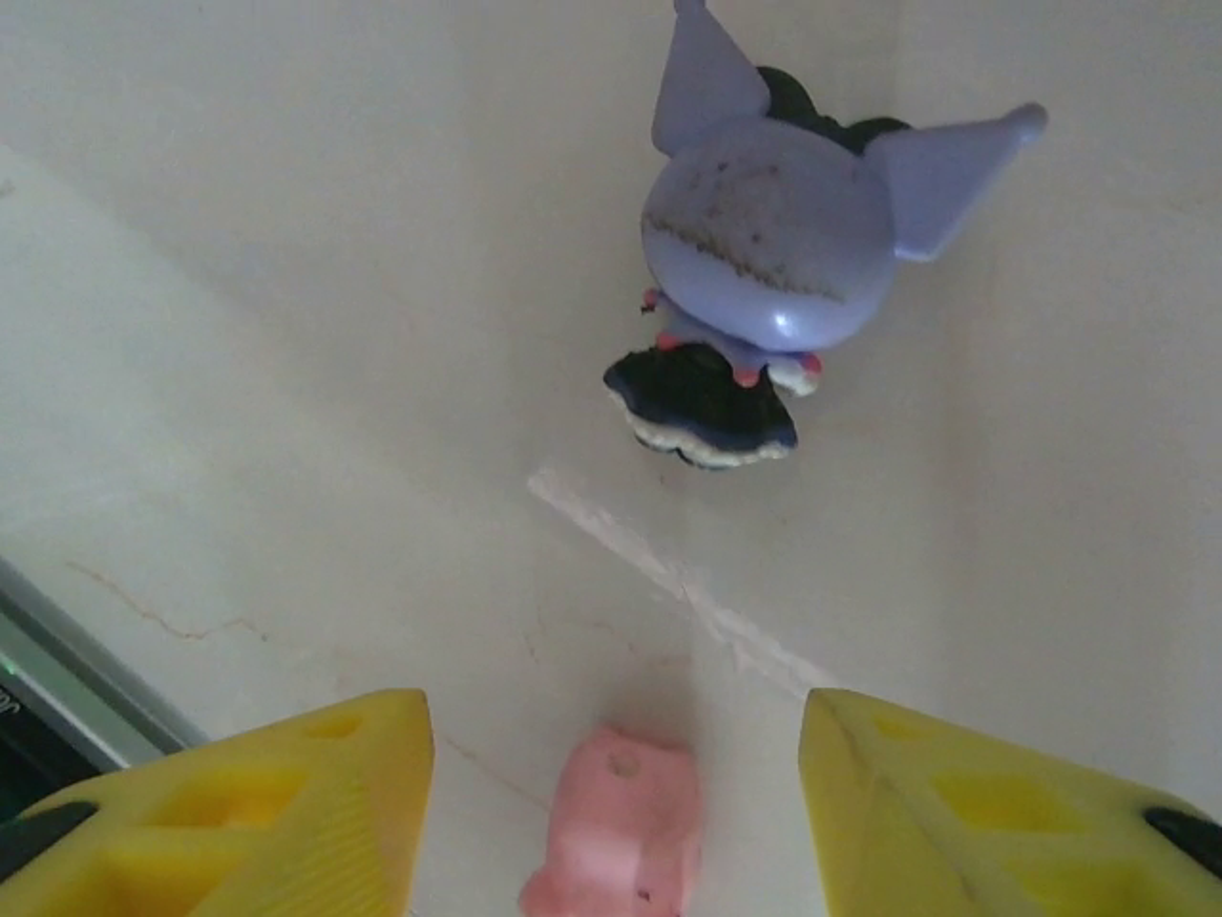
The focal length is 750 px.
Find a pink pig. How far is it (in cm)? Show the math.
Location: (625, 826)
Edge pixels: (550, 816), (698, 860)
Size in pixels = sqrt((698 - 550)^2 + (860 - 816)^2) = 154 px
Physical size ≈ 3.2 cm
Depth = focal length * physical size / size in pixels = 750 * 3.2 / 154 = 15.6 cm
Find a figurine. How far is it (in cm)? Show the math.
Location: (783, 214)
Edge pixels: (736, 465), (841, 126)
Size in pixels = sqrt((841 - 736)^2 + (465 - 126)^2) = 355 px
Physical size ≈ 5.0 cm
Depth = focal length * physical size / size in pixels = 750 * 5.0 / 355 = 10.6 cm
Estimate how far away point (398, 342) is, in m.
0.158
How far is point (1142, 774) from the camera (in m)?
0.132
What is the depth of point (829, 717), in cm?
8.4
